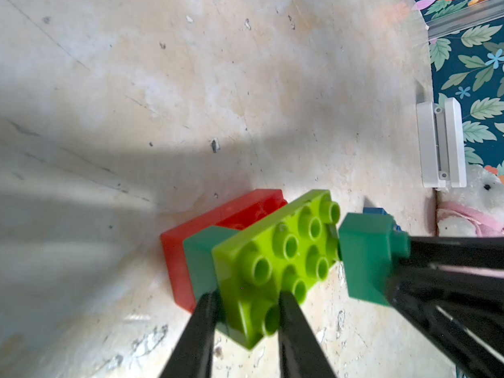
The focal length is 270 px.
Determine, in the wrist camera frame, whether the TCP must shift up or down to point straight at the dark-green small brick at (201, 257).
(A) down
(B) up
B

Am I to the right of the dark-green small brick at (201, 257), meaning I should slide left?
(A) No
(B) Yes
B

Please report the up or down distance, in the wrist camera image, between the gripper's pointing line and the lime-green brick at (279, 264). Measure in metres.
Up by 0.015 m

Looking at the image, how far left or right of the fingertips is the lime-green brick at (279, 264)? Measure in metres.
Right by 0.010 m

